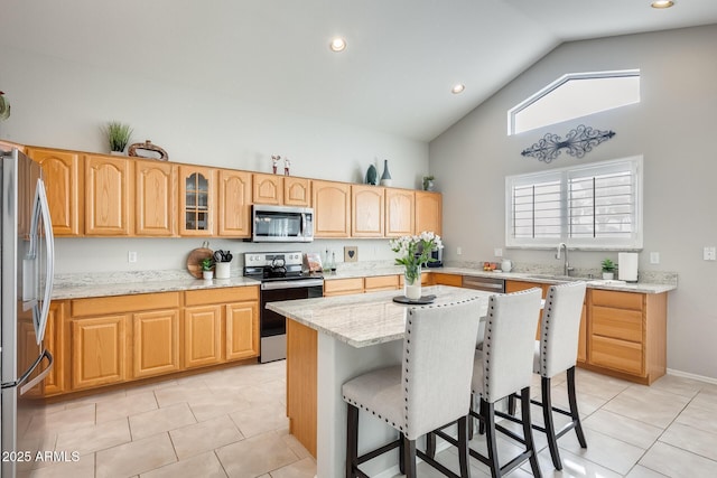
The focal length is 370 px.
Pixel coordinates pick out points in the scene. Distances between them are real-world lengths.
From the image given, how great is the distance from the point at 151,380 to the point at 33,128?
8.07ft

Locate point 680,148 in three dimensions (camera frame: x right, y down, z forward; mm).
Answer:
(3089, -870, 3516)

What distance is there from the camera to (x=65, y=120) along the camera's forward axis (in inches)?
132

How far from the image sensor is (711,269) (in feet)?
11.0

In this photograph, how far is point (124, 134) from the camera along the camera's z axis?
136 inches

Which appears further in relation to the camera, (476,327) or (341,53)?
(341,53)

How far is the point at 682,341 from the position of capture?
3.51 m

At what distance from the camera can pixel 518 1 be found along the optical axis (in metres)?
3.45

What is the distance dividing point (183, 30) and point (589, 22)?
392 cm

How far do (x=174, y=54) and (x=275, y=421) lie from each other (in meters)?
3.38

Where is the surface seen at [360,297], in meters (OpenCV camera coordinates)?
(0.01, 0.42, 2.66)

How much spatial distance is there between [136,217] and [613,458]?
160 inches

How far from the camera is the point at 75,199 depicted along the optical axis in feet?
10.2

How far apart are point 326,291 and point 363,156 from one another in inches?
83.6

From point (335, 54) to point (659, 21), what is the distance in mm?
3115

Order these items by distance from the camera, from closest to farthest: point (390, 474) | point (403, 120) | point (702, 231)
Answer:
point (390, 474) → point (702, 231) → point (403, 120)

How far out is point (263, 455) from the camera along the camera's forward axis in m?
2.23

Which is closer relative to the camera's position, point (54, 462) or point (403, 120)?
point (54, 462)

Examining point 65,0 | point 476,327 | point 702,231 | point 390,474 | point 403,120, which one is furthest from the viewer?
point 403,120

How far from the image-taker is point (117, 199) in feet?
10.8

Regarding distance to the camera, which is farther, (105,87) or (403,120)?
(403,120)

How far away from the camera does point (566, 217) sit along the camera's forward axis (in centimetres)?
437

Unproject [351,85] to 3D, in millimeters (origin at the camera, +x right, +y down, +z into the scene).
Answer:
(-87, -1823, 4355)
